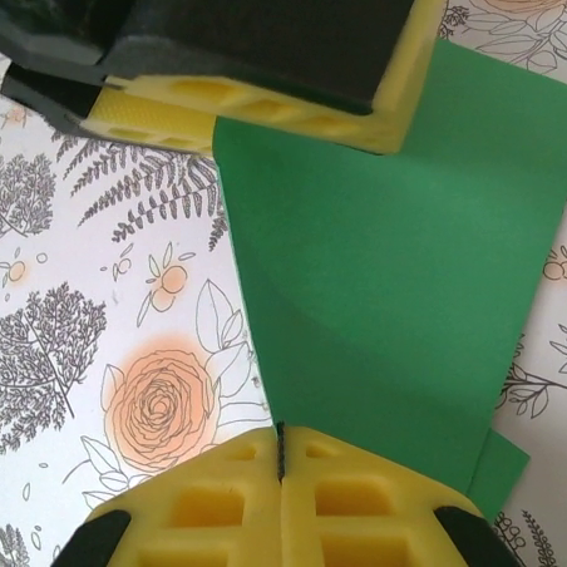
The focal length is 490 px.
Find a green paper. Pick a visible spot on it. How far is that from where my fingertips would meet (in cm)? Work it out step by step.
Where the fingertips would meet: at (280, 452), depth ≈ 9.3 cm
Green paper: at (389, 269), depth ≈ 12.5 cm
Ahead = object depth - fingertip depth = 12.5 - 9.3 = 3.2 cm
Right of the fingertips ≈ 2.8 cm
Down from the fingertips ≈ -3.5 cm
Distance = √(ahead² + right² + down²) = √(3.2² + 2.8² + (-3.5)²) = 5.5 cm
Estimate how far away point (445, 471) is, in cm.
11.2
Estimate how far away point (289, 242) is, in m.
0.13
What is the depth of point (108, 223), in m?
0.20
